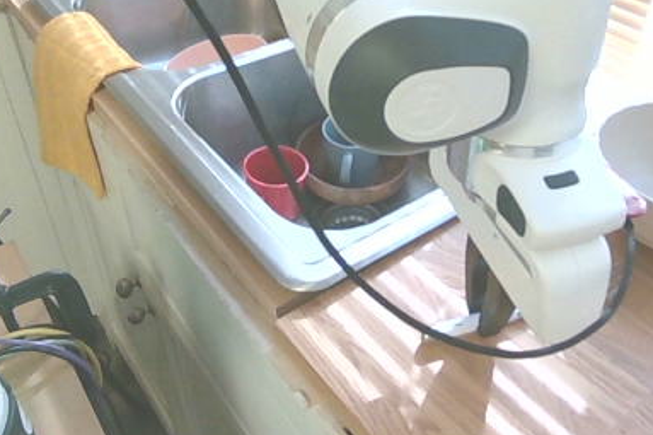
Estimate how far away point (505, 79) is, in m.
0.35
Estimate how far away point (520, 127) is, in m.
0.40
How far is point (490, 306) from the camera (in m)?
0.52
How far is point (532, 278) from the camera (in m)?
0.43
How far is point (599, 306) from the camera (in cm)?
41.5
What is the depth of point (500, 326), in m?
0.53
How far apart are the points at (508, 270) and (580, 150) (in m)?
0.10
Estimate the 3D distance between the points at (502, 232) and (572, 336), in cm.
7.9
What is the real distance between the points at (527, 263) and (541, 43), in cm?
15.0
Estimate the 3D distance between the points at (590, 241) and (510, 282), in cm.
7.3
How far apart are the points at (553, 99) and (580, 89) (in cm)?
2.0
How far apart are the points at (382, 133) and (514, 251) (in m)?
0.15
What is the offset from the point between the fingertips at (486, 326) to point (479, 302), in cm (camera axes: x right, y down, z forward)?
-0.7, -2.1, -0.4
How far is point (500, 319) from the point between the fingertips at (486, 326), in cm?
4.4
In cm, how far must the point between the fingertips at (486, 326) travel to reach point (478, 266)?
6.5
